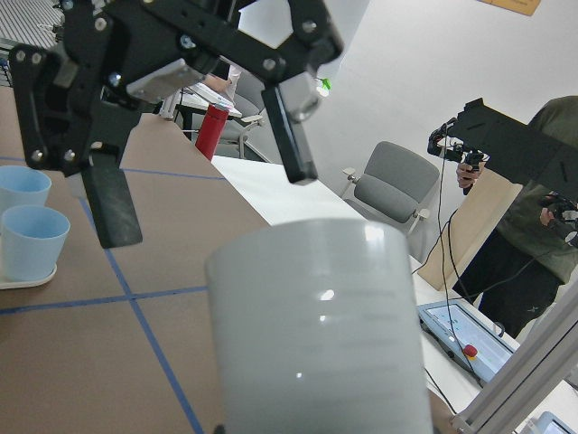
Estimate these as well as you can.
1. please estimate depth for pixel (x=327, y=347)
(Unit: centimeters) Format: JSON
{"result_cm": 11.6}
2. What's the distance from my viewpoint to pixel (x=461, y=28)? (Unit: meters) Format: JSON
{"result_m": 2.587}
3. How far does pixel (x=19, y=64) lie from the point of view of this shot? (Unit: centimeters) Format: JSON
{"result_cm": 19.4}
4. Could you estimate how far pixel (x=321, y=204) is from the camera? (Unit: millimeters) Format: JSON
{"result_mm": 1558}
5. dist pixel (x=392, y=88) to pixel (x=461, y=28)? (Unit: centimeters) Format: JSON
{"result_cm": 56.2}
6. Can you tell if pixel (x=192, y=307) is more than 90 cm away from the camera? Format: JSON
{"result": false}
